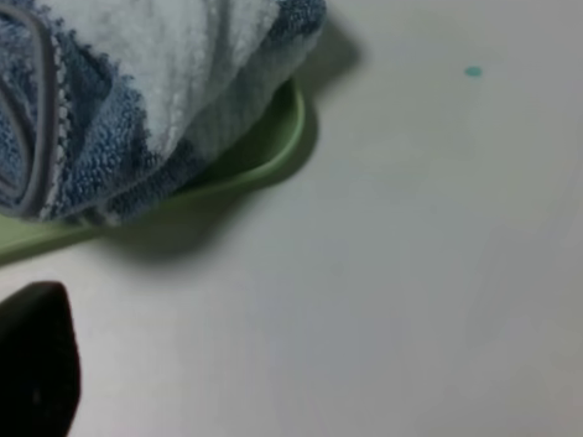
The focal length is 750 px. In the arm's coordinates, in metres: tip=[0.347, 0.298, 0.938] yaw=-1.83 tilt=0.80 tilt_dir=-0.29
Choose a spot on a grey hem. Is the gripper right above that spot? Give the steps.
Grey hem: pixel (43, 109)
Spot straight below the gripper: (346, 410)
Offset right in the image ≈ -0.113 m
Offset up in the image ≈ 0.101 m
Image right, in the arm's axes = (cos(yaw), sin(yaw)) = (cos(-1.83), sin(-1.83)) = (-0.256, -0.967)
Image up, in the arm's axes = (-sin(yaw), cos(yaw)) = (0.967, -0.256)
Move = offset right × image right + offset up × image up = -0.113 × (-0.256, -0.967) + 0.101 × (0.967, -0.256) = (0.127, 0.083) m
Target = tip + move = (0.347, 0.298) + (0.127, 0.083) = (0.474, 0.381) m
Length of the move = √(0.127² + 0.083²) = 0.152 m
Lined up (within 0.02 m)? 0.152 ≥ 0.02, so no
